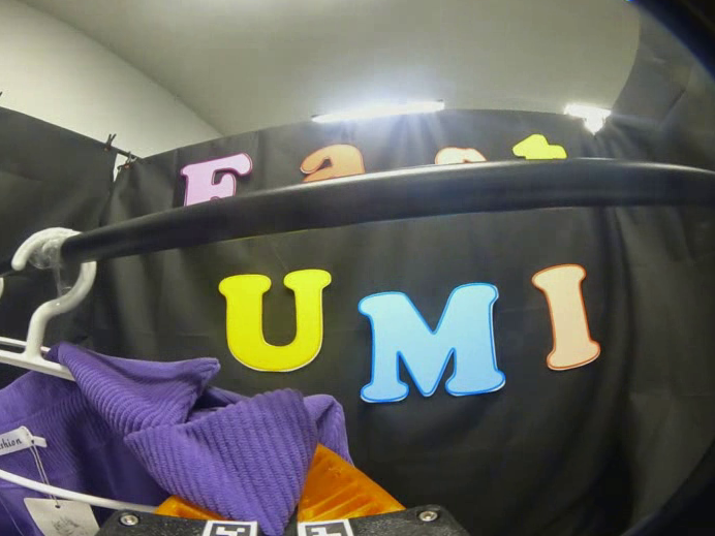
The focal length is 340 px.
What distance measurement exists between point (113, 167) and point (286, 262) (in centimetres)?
97.9

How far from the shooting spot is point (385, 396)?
731mm

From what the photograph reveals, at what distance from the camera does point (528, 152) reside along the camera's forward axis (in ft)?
3.051

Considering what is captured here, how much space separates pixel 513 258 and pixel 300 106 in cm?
244.6

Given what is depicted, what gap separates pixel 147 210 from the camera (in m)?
0.991

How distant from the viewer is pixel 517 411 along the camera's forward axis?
2.204 ft

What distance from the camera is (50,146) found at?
2.553 feet

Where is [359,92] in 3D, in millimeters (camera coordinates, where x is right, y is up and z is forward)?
(102, 1623, 2372)

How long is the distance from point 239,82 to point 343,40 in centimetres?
93.0

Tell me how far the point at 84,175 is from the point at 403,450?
1.533 m

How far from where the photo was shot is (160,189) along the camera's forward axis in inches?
40.10

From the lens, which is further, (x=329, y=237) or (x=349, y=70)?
(x=349, y=70)

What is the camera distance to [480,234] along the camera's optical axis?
33.92 inches

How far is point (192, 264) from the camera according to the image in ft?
3.021

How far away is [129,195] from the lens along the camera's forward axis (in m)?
1.022

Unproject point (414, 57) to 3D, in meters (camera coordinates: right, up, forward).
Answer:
(0.547, 1.754, 1.977)

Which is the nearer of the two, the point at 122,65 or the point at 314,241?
the point at 314,241

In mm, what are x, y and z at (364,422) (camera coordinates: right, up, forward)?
(35, -412, 708)

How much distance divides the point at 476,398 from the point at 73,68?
2.838 m

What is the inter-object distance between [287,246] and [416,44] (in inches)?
82.83

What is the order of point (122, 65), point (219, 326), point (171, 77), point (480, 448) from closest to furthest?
point (480, 448) < point (219, 326) < point (122, 65) < point (171, 77)

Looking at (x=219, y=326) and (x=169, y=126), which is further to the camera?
(x=169, y=126)

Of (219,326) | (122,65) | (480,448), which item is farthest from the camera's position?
(122,65)
